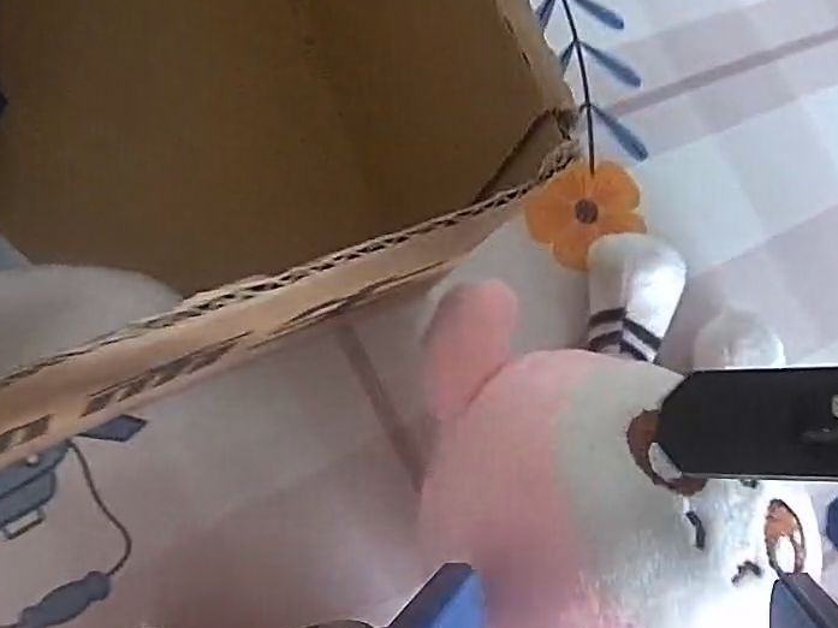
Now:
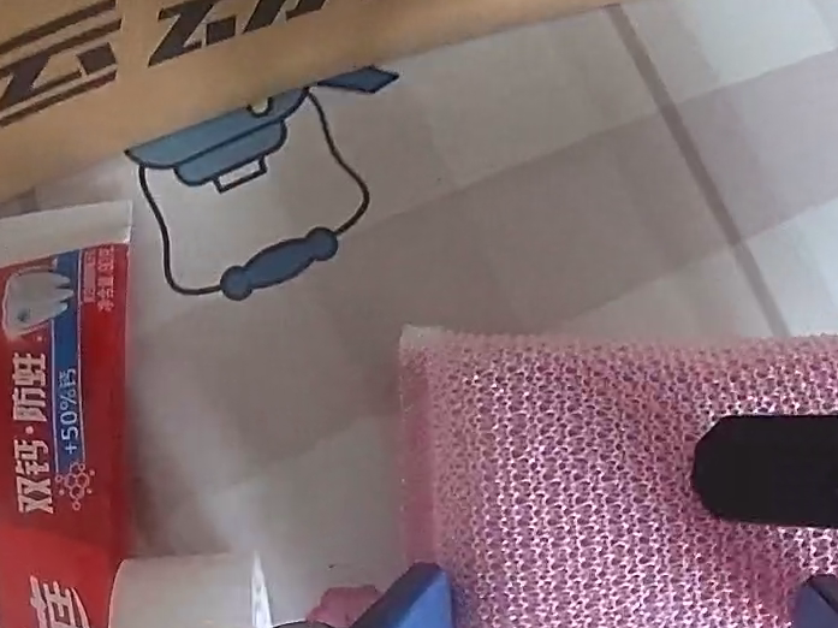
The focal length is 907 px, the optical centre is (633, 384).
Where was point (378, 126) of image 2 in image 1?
[134, 475]
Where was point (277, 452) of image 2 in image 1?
out of view
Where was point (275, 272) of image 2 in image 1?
[62, 611]
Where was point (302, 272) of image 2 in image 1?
[83, 611]
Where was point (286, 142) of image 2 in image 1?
[58, 491]
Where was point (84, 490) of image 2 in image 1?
out of view
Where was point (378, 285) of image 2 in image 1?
[146, 624]
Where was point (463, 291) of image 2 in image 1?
[218, 626]
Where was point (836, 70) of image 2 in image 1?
hidden
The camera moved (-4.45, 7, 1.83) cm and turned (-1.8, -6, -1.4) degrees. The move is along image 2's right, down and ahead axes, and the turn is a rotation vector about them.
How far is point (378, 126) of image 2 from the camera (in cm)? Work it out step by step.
Match in image 1: (134, 475)
Lens distortion: too large to triangulate
Estimated depth: about 18.8 cm
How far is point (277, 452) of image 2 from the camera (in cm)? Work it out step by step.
Match in image 1: out of view, so can't triangulate
Estimated depth: about 17.6 cm
